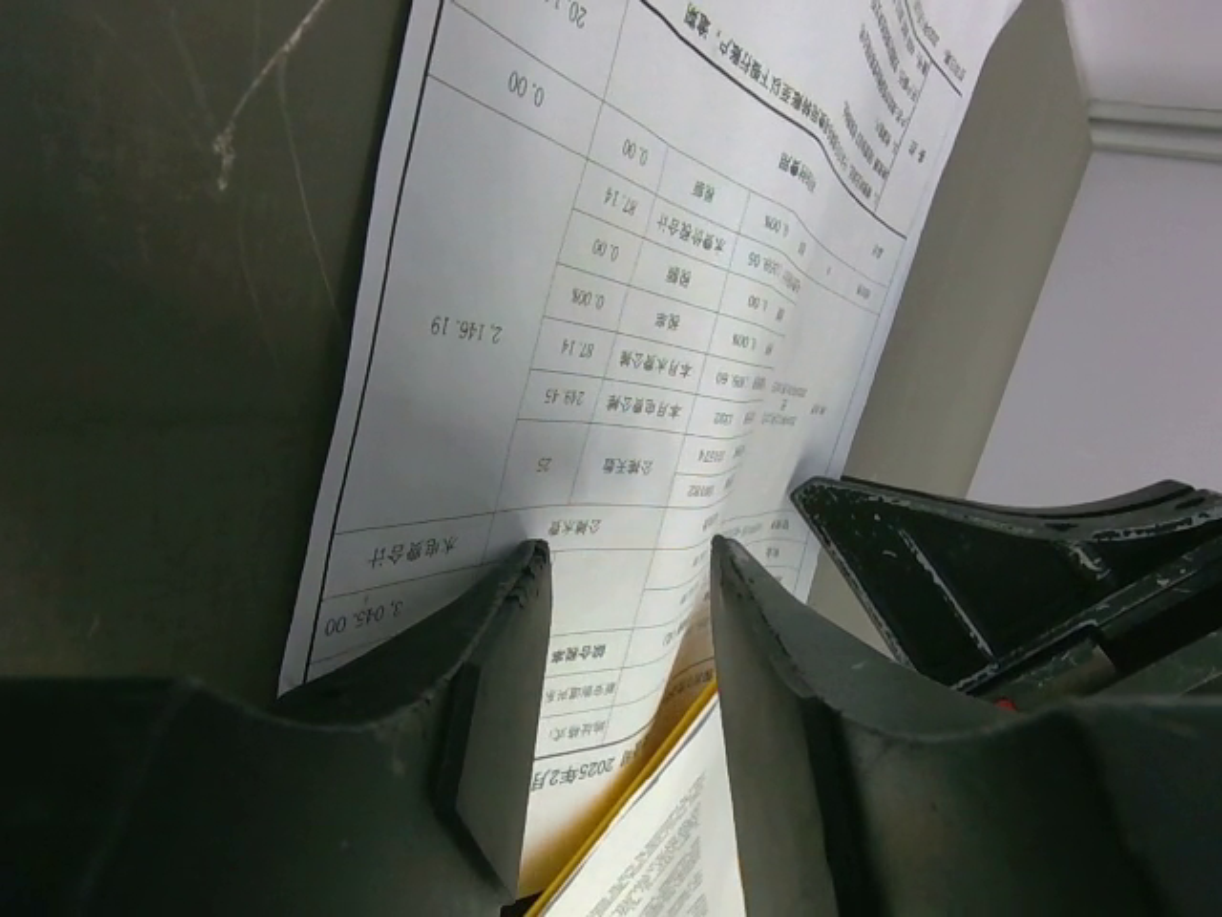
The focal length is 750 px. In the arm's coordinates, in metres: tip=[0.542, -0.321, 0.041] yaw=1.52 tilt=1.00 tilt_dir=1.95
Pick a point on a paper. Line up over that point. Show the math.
Paper: at (650, 287)
Where the gripper would land: (571, 532)
Offset right in the picture ~ 0.026 m
Offset up in the picture ~ 0.046 m
Picture right, in the arm's axes = (cos(yaw), sin(yaw)) = (cos(1.52), sin(1.52)) = (0.051, 0.999)
Picture up, in the arm's axes = (-sin(yaw), cos(yaw)) = (-0.999, 0.051)
Move = offset right * picture right + offset up * picture up = 0.026 * (0.051, 0.999) + 0.046 * (-0.999, 0.051) = (-0.045, 0.028) m
Target = tip + move = (0.542, -0.321) + (-0.045, 0.028) = (0.497, -0.293) m
Distance to move = sqrt((-0.045)**2 + 0.028**2) = 0.053 m
Lined up before the move (within 0.02 m)? 0.053 >= 0.02, so no
